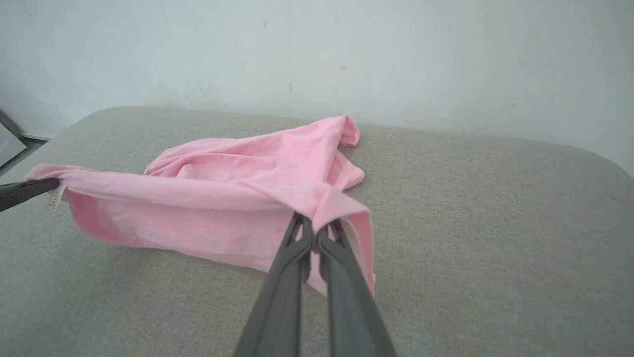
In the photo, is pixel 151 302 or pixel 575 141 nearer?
pixel 151 302

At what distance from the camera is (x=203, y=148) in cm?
33.3

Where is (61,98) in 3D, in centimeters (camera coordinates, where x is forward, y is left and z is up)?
(90.1, 98.5, 30.0)

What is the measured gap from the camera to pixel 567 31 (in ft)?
1.064

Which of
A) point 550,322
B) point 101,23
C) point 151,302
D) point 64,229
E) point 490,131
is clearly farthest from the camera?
point 101,23

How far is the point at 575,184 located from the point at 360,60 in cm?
36.8

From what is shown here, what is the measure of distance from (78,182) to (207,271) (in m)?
0.133

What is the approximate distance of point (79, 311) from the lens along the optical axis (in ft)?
0.761

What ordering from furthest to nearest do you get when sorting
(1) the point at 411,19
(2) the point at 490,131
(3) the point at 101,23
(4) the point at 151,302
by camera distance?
(3) the point at 101,23, (2) the point at 490,131, (1) the point at 411,19, (4) the point at 151,302

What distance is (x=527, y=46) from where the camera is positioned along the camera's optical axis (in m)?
0.355

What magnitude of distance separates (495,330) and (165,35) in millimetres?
758

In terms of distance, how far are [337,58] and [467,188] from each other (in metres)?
0.328

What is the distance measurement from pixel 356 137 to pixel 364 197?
0.110 m

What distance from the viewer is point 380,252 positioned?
0.781 feet

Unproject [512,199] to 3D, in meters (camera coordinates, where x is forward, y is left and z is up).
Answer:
(0.275, -0.227, -0.027)

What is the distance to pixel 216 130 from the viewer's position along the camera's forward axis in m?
0.432

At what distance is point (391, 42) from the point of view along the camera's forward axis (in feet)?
1.363

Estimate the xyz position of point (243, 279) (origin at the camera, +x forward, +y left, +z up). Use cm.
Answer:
(23.1, 6.8, -9.8)

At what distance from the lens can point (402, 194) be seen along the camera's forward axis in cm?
28.9

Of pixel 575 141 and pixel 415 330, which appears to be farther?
pixel 575 141

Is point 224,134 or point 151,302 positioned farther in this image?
point 224,134

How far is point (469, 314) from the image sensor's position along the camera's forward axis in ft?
0.645

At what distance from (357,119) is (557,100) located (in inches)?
13.81
